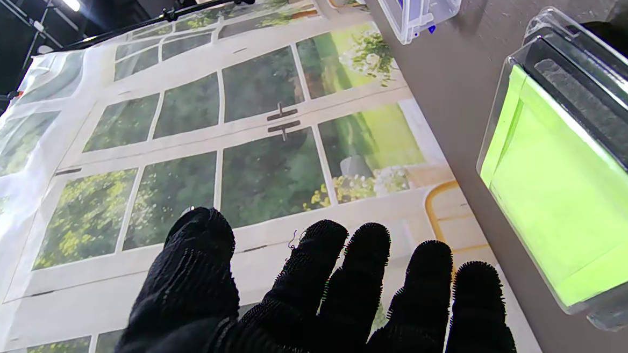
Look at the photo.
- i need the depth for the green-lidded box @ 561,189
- Somewhere near 168 millimeters.
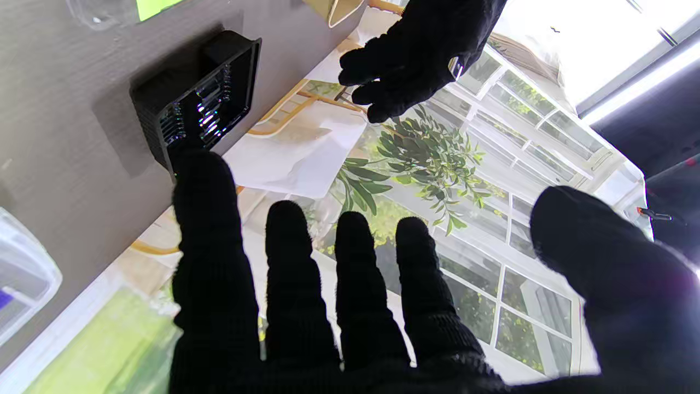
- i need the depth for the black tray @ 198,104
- Somewhere near 338 millimeters.
